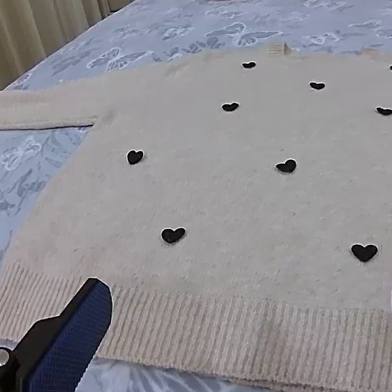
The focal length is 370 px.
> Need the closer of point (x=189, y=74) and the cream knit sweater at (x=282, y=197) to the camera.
Pretty sure it's the cream knit sweater at (x=282, y=197).
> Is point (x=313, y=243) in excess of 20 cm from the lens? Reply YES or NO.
YES.
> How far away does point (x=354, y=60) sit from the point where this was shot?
52.3 cm, roughly.
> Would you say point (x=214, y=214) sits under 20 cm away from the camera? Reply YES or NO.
NO.
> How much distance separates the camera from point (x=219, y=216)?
The depth is 32.9 cm.
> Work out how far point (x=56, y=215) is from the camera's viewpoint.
It's about 36.9 cm away.
